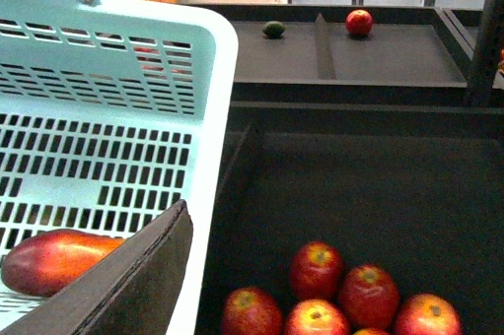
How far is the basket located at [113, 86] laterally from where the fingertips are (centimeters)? 22.2 centimeters to the left.
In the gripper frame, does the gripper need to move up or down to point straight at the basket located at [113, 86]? Down.
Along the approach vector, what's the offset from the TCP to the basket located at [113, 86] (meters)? 0.310 meters.
